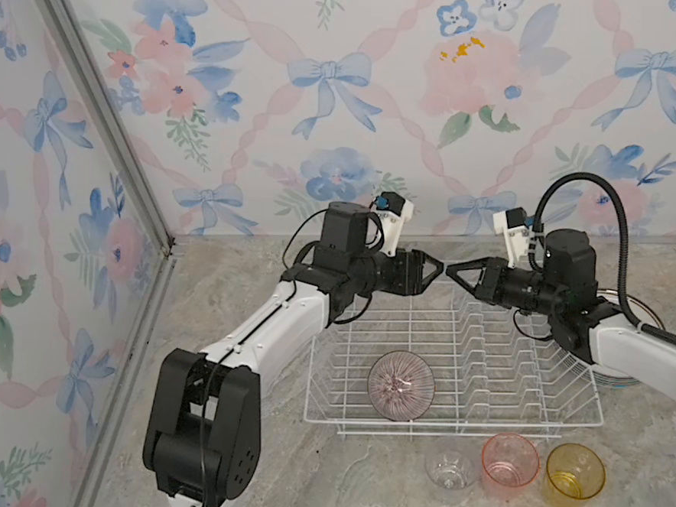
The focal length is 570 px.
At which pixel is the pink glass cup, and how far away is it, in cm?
(508, 467), 90.6 cm
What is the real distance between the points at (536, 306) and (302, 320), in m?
0.345
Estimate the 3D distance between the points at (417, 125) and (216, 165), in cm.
40.4
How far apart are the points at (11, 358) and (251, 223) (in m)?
0.556
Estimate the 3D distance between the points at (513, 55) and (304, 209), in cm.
51.4
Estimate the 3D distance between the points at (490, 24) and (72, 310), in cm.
81.7
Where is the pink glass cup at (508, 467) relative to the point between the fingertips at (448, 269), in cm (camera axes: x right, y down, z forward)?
9.7, 31.3, 1.4
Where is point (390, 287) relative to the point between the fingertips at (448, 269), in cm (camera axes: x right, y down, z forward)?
-9.0, 2.8, -4.9
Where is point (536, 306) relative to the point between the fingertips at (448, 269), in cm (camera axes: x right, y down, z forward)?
11.8, 5.6, -8.5
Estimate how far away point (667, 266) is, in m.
1.184
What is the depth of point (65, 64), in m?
0.917
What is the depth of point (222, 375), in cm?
51.6
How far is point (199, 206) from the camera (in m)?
1.204
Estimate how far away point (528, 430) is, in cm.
95.4
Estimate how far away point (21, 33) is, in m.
0.810
